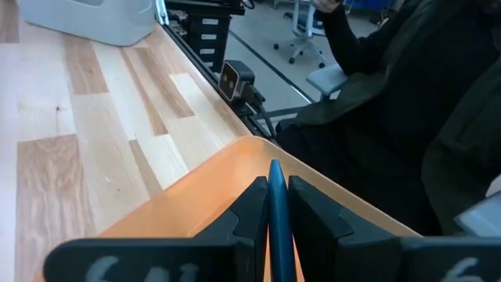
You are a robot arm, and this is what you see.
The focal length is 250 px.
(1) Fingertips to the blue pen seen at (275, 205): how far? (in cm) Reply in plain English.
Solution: The gap between the jaw tips and the blue pen seen at (275, 205) is about 1.7 cm.
